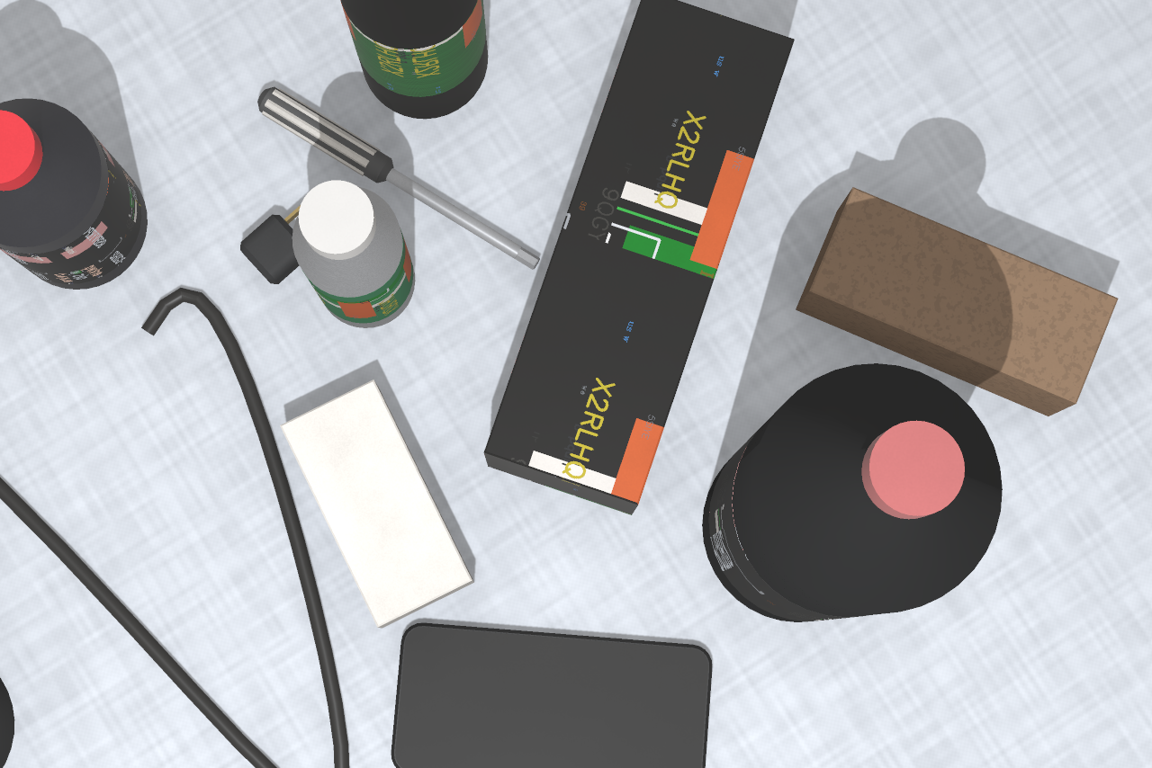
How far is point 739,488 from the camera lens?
0.780 meters

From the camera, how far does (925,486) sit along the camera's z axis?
0.652 metres

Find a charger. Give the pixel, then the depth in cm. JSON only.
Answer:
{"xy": [272, 247], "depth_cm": 95.6}

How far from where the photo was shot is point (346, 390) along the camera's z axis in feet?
3.169

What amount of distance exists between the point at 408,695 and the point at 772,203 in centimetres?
28.4

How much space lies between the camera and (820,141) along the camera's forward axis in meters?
0.984

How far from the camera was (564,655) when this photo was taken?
944mm

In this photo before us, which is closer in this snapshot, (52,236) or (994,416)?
(52,236)

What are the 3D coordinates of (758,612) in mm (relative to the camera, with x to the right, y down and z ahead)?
(83, 105, 954)

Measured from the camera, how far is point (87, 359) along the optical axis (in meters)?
0.966

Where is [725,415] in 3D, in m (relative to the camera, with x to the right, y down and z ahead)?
(0.070, 0.014, 0.967)

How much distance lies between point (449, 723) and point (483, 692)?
0.021 metres

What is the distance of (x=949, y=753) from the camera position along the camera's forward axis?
949 mm

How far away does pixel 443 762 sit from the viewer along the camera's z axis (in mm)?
937

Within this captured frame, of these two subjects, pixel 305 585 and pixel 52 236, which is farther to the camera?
pixel 305 585

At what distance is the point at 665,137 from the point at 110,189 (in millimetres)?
241

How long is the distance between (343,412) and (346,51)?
0.583ft
